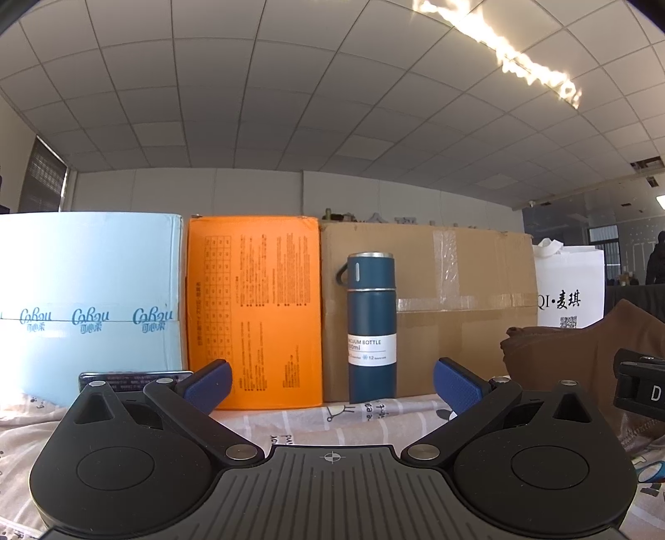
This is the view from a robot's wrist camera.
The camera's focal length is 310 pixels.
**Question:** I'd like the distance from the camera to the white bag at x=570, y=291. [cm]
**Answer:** 55.3 cm

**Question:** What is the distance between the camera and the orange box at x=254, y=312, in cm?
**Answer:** 41.9 cm

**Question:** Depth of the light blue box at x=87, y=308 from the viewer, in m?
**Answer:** 0.302 m

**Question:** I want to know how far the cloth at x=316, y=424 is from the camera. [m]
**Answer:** 0.293 m

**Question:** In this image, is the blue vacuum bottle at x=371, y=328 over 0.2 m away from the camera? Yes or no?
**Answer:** Yes

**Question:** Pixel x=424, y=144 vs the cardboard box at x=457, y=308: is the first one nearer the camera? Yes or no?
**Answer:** No

